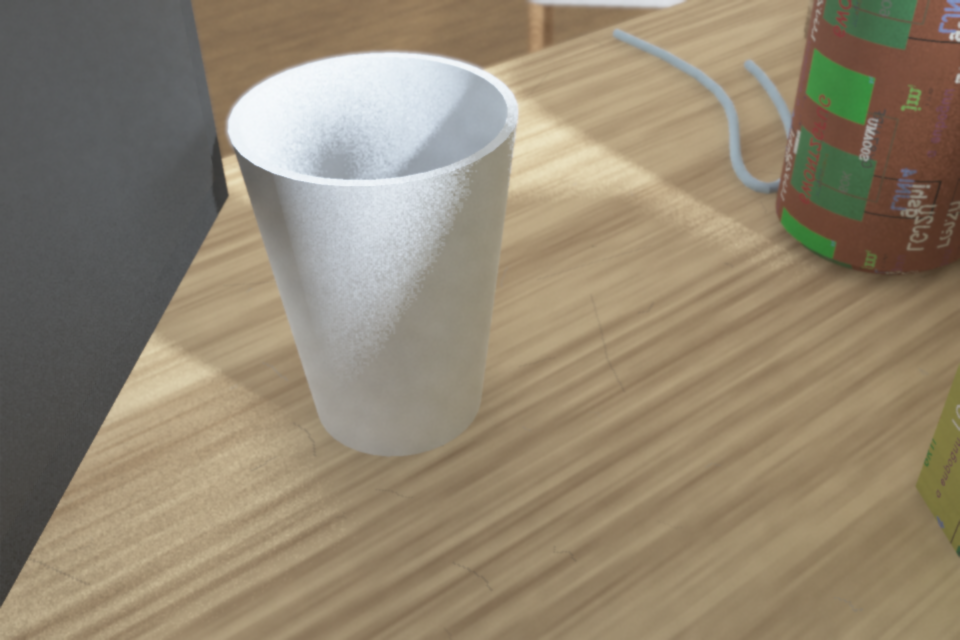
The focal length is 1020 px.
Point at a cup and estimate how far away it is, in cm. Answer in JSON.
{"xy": [383, 244], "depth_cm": 27.4}
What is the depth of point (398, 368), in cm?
30.8
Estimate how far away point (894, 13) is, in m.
0.35
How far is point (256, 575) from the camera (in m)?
0.30
